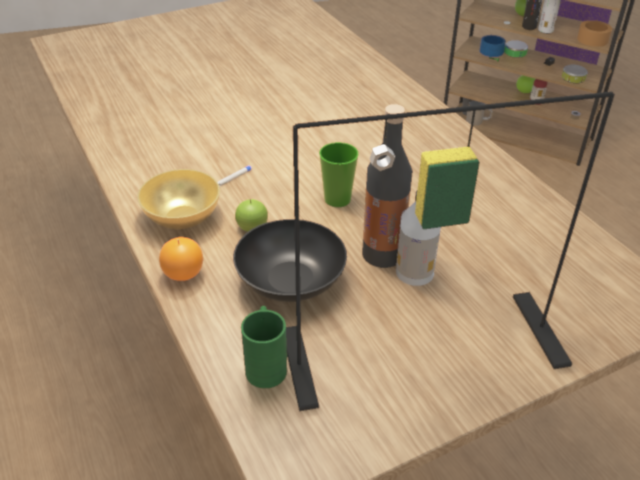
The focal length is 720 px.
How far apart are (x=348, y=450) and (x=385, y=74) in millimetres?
1107

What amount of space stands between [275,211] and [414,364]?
44.7 centimetres

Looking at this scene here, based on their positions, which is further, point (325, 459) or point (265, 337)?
point (265, 337)

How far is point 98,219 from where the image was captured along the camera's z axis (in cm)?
248.5

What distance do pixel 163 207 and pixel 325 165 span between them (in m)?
0.33

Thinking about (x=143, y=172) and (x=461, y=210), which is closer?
(x=461, y=210)

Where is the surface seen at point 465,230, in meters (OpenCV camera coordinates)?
(0.276, -0.018, 1.375)

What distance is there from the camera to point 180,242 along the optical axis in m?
1.24

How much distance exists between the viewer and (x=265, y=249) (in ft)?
4.27

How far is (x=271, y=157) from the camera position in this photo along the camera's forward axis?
155.7 centimetres

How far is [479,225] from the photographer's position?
4.550ft

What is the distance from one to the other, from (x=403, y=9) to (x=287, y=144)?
2.52 m

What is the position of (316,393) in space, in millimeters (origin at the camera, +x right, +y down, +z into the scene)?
(-5, 227, 1070)

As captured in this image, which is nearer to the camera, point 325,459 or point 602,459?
point 325,459

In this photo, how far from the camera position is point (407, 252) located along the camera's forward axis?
1.22 metres

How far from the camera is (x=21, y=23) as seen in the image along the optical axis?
358.2 centimetres

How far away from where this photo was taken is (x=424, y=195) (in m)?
0.91
